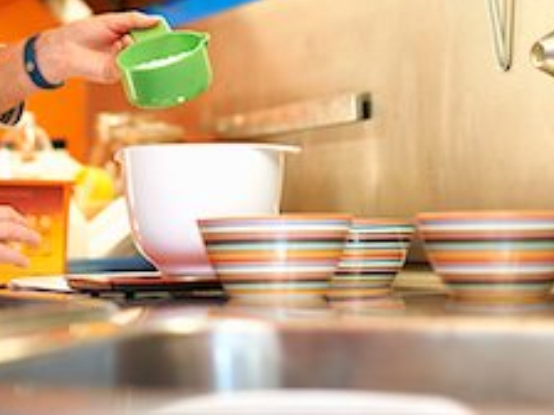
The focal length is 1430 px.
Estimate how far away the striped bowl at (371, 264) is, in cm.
129.8
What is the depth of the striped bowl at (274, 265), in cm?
115.7
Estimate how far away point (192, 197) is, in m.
1.43
